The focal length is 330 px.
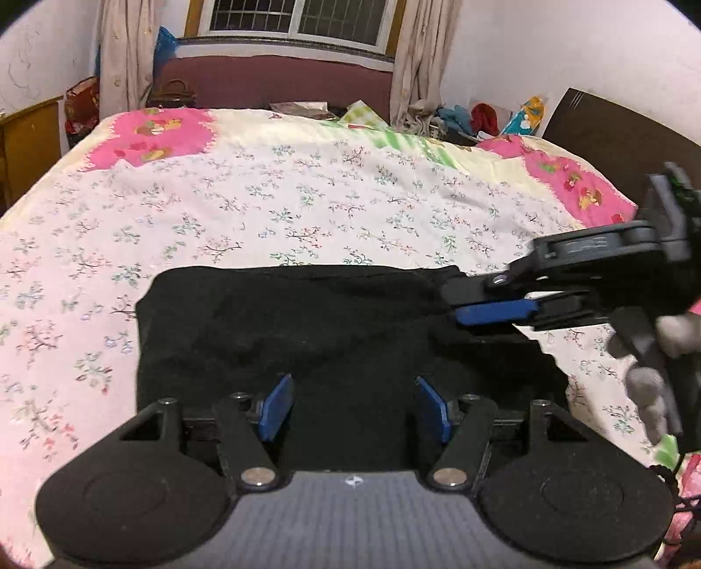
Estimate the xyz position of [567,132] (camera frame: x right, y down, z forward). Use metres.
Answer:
(1.080, -0.858, 1.215)

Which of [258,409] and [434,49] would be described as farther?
[434,49]

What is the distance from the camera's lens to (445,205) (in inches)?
22.25

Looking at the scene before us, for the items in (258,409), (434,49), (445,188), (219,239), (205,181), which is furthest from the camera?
(434,49)

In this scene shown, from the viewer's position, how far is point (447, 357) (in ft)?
0.648

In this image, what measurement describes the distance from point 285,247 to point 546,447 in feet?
1.068

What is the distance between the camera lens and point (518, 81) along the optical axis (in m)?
1.511

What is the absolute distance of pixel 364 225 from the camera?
1.425ft

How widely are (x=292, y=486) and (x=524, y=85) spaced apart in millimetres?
2262

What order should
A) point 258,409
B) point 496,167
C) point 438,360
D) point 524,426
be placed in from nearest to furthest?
point 524,426
point 258,409
point 438,360
point 496,167

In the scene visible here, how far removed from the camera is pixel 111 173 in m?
0.439

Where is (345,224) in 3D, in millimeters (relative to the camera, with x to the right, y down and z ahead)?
(-10, -102, 423)

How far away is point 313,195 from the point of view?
47.3 cm

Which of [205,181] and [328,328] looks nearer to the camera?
[328,328]

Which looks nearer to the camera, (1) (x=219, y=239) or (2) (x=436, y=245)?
(1) (x=219, y=239)

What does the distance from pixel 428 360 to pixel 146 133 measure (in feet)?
2.778

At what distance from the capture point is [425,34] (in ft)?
5.029

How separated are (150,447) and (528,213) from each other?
2.564 ft

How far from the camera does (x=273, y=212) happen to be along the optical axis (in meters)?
0.410

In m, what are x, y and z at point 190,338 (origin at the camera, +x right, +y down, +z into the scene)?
(-0.091, 0.021, 0.165)

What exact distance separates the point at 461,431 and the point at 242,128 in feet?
2.599

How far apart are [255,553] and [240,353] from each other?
13.7cm

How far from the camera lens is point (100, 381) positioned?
18.0cm
